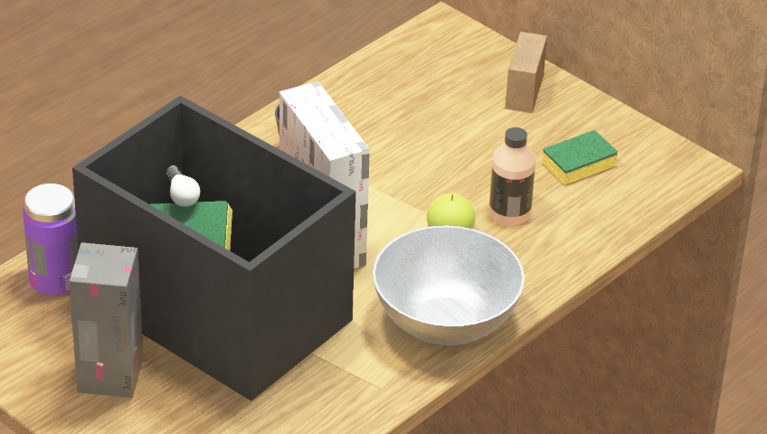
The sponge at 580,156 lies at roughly 3.4 metres from the camera.
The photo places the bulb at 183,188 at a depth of 3.1 metres.
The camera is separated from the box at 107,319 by 3.0 metres.
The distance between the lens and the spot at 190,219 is 3.1 metres.
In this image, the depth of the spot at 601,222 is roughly 3.4 metres.
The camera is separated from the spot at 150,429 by 3.0 metres.
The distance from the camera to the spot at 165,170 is 3.2 metres.
